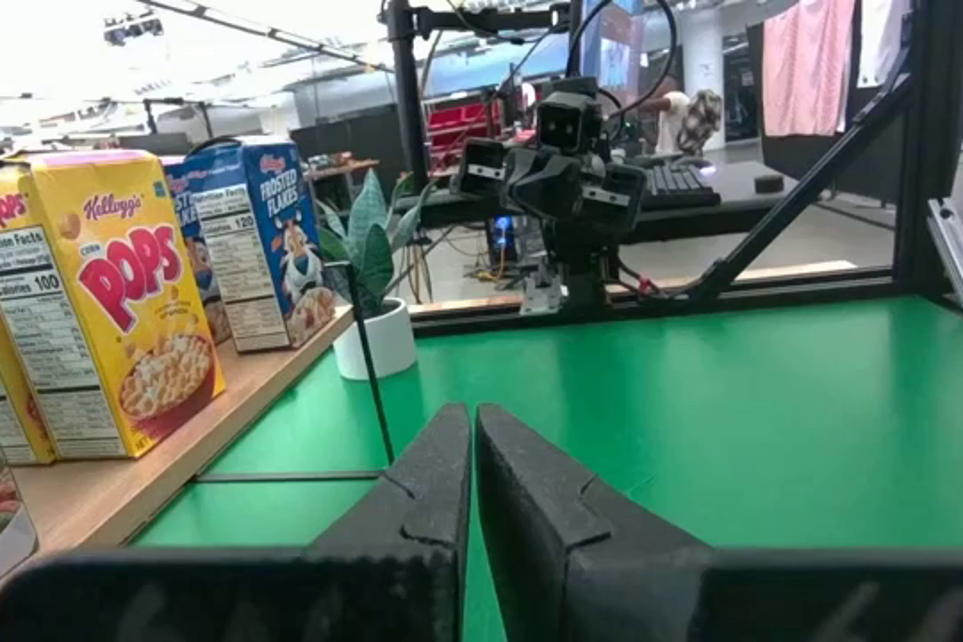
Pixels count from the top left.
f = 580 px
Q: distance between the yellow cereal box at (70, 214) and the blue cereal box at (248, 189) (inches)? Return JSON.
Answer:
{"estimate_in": 4.4}
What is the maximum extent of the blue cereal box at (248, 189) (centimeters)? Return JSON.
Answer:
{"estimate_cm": 12.2}
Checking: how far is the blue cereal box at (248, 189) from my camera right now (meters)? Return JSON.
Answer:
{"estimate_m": 0.319}
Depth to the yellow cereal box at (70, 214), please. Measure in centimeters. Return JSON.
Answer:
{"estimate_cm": 21.9}
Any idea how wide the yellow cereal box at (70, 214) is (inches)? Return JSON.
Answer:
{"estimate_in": 3.1}
